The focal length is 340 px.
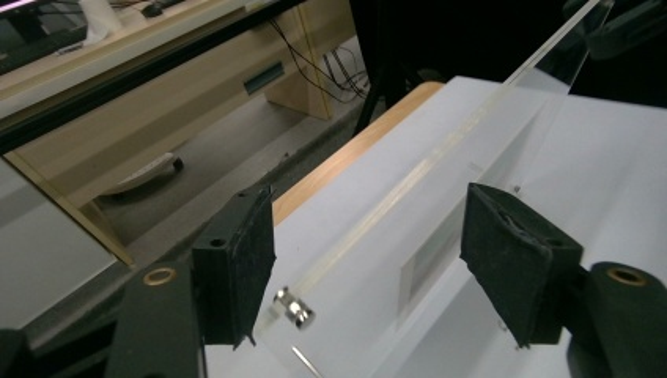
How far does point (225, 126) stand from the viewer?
202.1 cm

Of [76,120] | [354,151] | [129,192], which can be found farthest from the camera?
[129,192]

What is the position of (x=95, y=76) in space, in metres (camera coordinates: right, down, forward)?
(-0.740, -0.349, 1.050)

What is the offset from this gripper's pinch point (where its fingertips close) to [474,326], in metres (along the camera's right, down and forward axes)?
(0.121, 0.120, 0.202)

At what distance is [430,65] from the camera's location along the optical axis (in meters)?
1.297

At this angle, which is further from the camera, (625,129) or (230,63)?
(230,63)

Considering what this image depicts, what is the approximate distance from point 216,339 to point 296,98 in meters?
1.893

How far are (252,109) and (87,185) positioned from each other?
43.36 inches

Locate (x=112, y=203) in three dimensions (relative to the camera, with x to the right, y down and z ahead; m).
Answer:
(-1.112, 0.074, 1.704)

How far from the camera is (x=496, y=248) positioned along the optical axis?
85mm

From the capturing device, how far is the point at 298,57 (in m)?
1.566

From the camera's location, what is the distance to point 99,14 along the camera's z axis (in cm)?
114.9

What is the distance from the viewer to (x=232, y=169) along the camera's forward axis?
1.684 meters

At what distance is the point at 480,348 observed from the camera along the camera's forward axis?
11.84 inches

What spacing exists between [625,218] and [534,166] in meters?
0.114

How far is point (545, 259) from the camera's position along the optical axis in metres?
0.067

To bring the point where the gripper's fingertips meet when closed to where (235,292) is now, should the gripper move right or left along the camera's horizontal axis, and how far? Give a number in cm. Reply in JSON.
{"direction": "left", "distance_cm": 3.1}

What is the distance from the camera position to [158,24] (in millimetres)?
1155

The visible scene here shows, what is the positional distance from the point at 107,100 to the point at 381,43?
0.855 metres

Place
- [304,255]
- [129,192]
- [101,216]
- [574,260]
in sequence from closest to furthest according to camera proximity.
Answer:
[574,260]
[304,255]
[101,216]
[129,192]

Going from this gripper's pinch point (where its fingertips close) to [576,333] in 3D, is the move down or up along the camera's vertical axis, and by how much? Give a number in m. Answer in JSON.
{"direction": "down", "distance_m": 0.020}

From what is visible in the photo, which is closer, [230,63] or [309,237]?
[309,237]

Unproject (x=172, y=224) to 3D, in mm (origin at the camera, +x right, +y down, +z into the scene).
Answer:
(-705, 154, 1485)

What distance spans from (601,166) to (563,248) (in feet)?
1.479

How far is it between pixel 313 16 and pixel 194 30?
0.571 meters

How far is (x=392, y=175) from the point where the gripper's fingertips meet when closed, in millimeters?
390

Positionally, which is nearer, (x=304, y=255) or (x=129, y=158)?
(x=304, y=255)
